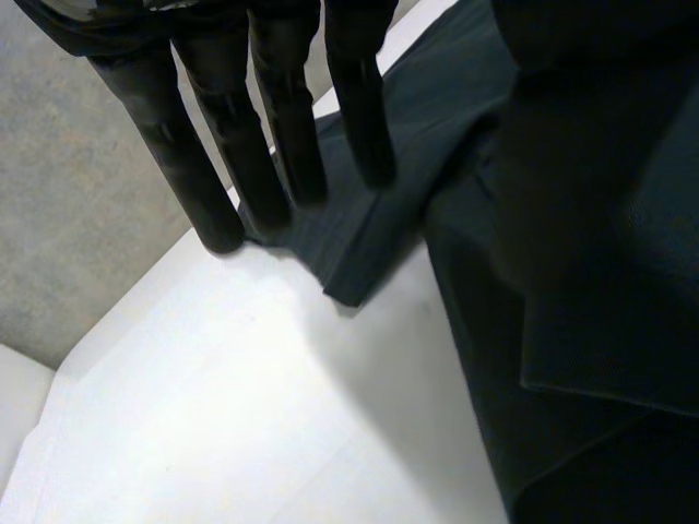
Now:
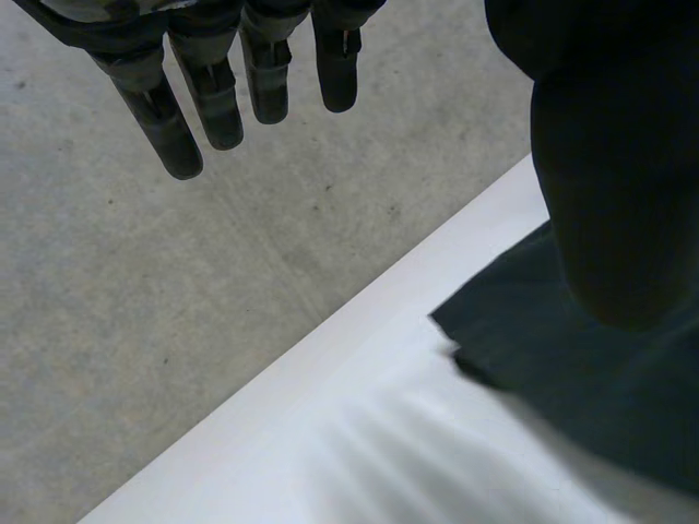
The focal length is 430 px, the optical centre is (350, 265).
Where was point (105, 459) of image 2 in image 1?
[132, 244]
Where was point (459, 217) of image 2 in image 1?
out of view
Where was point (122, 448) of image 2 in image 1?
[145, 234]
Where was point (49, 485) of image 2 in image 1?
[91, 266]
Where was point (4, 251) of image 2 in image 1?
out of view
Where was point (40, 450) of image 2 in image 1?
[74, 238]
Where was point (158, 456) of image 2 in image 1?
[179, 240]
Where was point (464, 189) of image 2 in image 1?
out of view
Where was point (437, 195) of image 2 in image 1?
out of view
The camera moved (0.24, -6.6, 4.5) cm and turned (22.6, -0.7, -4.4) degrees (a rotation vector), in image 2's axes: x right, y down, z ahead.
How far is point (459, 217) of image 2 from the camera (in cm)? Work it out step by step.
Match in image 1: out of view, so can't triangulate
Depth by eye: about 73.7 cm
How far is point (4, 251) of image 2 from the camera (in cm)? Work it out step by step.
Match in image 1: out of view, so can't triangulate
Depth by eye: about 52.7 cm
